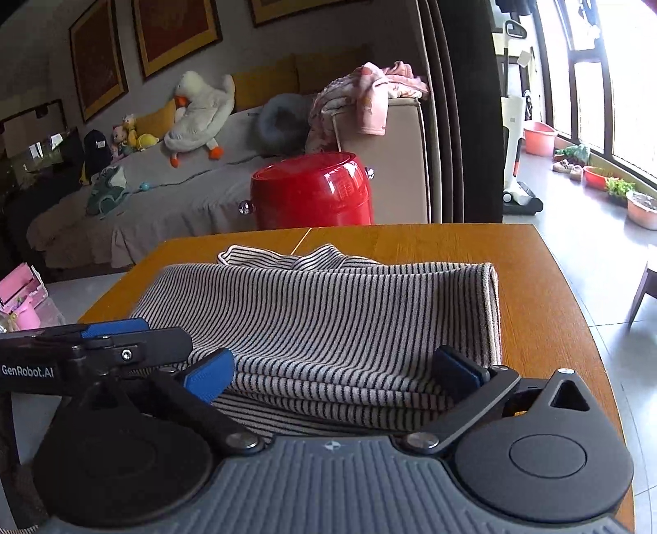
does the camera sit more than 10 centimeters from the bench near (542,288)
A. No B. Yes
B
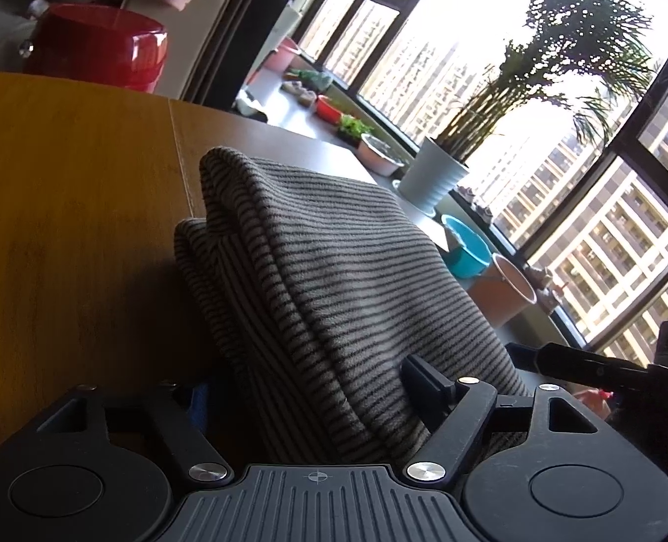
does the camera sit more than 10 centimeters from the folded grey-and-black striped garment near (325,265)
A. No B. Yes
B
